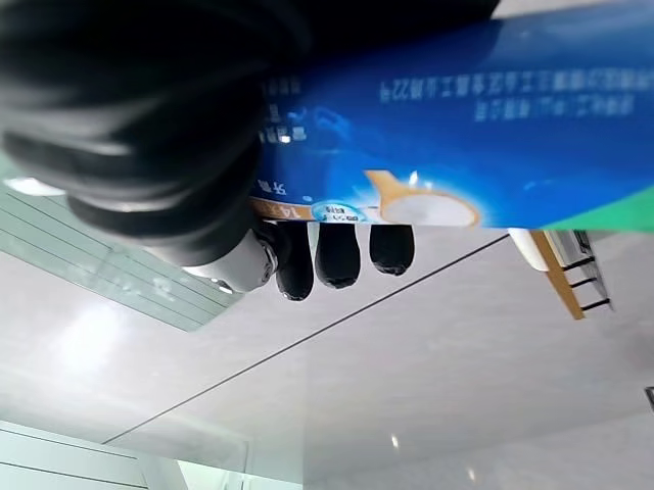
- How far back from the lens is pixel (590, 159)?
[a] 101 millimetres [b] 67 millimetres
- b
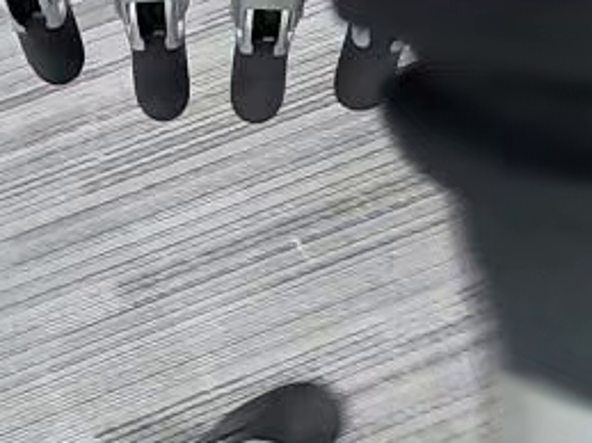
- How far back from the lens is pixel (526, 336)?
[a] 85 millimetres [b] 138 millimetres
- b
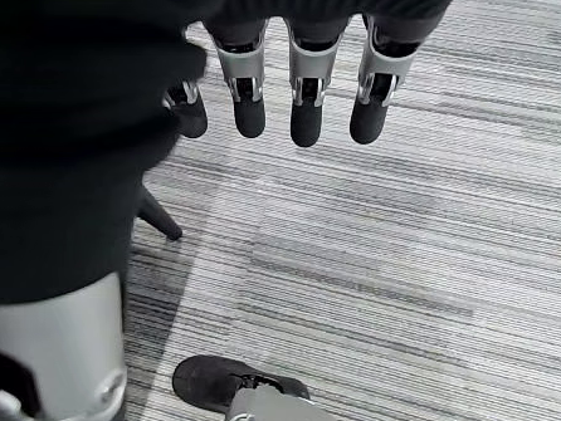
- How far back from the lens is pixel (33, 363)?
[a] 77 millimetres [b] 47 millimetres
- a
